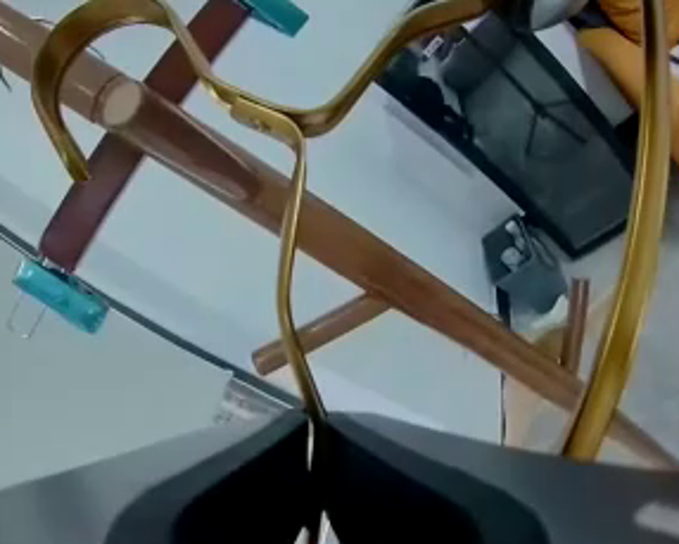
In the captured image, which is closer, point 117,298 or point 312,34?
point 117,298

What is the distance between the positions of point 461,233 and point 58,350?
4.821 feet

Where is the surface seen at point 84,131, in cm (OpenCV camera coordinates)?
(-62.1, -33.6, 70.5)

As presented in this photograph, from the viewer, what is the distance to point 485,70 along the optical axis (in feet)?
2.79

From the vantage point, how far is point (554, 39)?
3.358 ft

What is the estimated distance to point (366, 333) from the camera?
3.228 feet

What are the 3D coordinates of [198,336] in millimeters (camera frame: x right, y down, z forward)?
(-358, 170, 871)

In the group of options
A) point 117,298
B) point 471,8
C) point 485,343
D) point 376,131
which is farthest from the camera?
point 376,131

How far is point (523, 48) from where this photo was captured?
781mm

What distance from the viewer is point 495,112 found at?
3.078 feet

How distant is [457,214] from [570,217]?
497mm

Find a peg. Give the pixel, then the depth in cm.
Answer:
(112, 103), 14.7 cm

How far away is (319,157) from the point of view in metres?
1.17

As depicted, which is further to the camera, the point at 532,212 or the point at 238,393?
the point at 532,212

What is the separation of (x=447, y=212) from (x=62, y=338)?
4.719ft

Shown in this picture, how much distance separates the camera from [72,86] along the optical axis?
0.454 feet

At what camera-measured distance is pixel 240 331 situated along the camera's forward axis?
81.0 centimetres

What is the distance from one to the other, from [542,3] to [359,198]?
112.1 cm
